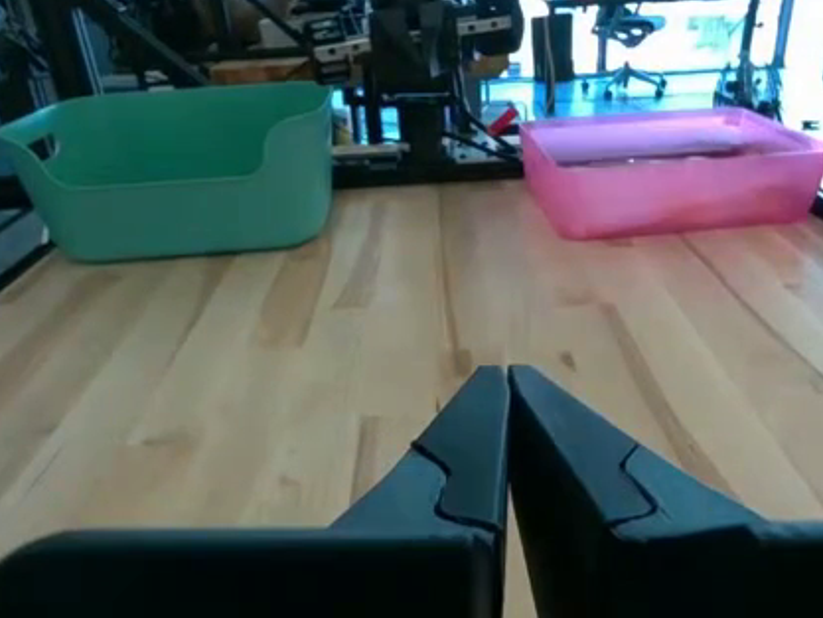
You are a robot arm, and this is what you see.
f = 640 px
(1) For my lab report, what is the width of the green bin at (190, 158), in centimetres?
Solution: 25.1
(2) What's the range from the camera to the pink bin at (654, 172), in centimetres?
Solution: 54.3
